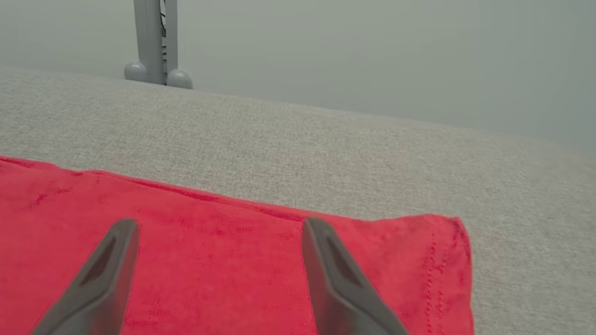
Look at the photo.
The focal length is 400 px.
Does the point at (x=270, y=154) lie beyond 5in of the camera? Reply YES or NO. YES
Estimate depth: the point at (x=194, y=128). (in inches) 10.4in
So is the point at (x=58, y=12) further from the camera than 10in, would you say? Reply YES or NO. YES
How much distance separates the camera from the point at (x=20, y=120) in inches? 9.0in
